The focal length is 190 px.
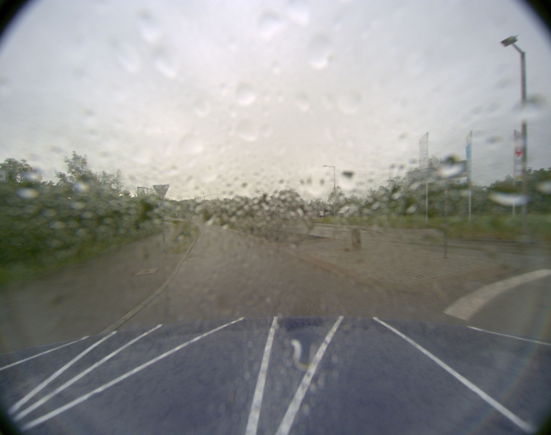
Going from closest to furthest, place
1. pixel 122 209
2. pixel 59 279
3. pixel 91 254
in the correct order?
pixel 59 279 < pixel 91 254 < pixel 122 209

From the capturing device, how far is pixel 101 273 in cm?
682

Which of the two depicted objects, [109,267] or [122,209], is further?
[122,209]

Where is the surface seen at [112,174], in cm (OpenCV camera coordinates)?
(-1492, -416, 1766)

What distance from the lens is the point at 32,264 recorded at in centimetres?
714

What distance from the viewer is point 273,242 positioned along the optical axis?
11389 mm

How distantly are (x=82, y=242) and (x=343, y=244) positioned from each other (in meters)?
14.8

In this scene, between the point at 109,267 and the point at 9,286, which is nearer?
the point at 9,286

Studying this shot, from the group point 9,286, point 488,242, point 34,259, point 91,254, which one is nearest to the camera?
point 9,286

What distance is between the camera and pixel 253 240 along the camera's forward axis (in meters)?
13.8

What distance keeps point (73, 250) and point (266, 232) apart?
11.9 meters

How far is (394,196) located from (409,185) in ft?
194

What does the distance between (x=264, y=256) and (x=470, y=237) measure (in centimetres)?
1021

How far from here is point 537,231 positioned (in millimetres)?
8104

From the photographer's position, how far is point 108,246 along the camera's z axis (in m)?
12.2

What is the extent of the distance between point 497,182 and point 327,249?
51.7m

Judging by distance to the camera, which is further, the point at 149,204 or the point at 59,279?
the point at 149,204

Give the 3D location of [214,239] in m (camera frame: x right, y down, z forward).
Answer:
(-5.09, 1.62, 15.95)

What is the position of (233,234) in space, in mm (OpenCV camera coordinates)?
(-4360, 1500, 19546)

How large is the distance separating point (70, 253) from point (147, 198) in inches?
1242

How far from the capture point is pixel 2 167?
62.2ft

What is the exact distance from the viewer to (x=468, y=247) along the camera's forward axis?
9.65 metres

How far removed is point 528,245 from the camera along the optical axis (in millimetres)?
7933
